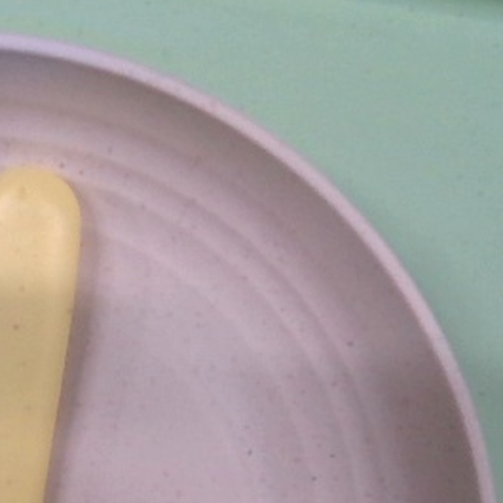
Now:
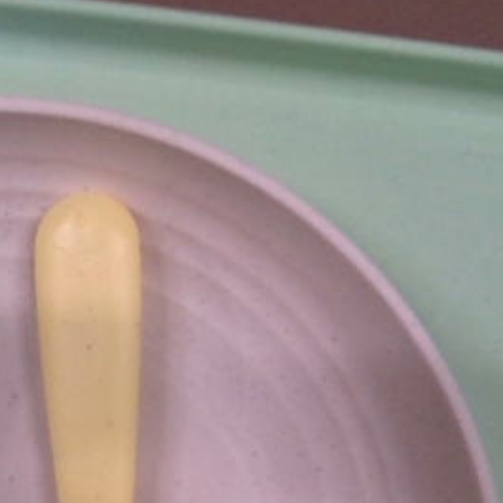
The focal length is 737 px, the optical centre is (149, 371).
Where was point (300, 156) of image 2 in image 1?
[392, 79]
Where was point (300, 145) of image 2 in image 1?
[393, 67]
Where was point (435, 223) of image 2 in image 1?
out of view
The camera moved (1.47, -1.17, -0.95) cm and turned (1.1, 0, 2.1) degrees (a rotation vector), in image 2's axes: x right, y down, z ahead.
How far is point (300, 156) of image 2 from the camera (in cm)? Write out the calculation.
Match in image 1: (392, 79)
Lens distortion: small
With the camera's turn undone = (392, 79) rotated by (-1.1, 0, -2.1) degrees = (380, 87)
Parallax in x = 380 - 300 = 80 px
Pixels from centre = 380 - 149 = 231 px
Depth = (focal length * move right - pixels from centre * move ahead) / parallax = (737 * 1.47 - 231 * (-0.95)) / 80 = (1083.39 - (-219.45)) / 80 = 1302.84 / 80 = 16.3 cm
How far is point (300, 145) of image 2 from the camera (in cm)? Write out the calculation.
Match in image 1: (393, 67)
Lens distortion: small
With the camera's turn undone = (393, 67) rotated by (-1.1, 0, -2.1) degrees = (380, 75)
Parallax in x = 380 - 300 = 80 px
Pixels from centre = 380 - 149 = 231 px
Depth = (focal length * move right - pixels from centre * move ahead) / parallax = (737 * 1.47 - 231 * (-0.95)) / 80 = (1083.39 - (-219.45)) / 80 = 1302.84 / 80 = 16.3 cm
